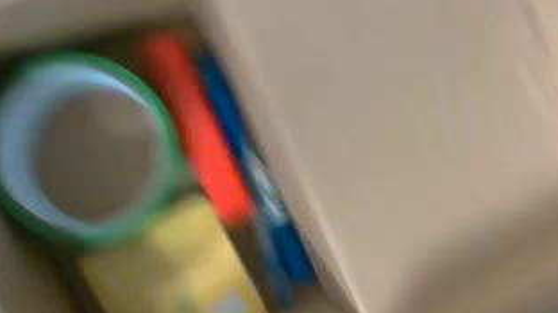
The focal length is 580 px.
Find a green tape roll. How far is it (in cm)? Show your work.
Pixel: (59, 76)
Endpoints: (9, 85), (150, 217)
Apparent size = √((150 − 9)² + (217 − 85)²) = 193 px
Physical size ≈ 9.1 cm
Distance = focal length × physical size / apparent size = 580 × 9.1 / 193 = 27.3 cm
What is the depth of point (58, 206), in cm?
32.5
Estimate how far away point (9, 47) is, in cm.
27.0
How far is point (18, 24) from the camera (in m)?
0.248
